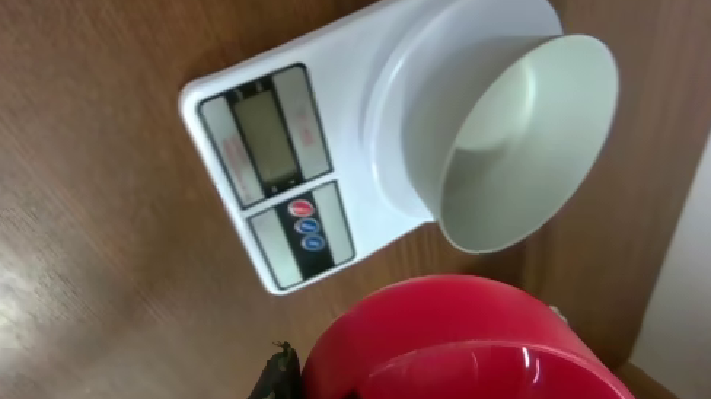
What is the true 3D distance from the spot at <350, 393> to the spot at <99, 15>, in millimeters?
~188 millimeters
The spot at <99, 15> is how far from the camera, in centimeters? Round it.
Looks like 19 centimeters.
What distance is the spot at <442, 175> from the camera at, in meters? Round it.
About 0.22 meters.
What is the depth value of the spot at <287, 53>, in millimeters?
Maybe 220 millimeters.
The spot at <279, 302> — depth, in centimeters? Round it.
Roughly 33 centimeters from the viewpoint.
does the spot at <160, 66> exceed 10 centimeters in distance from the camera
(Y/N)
Y
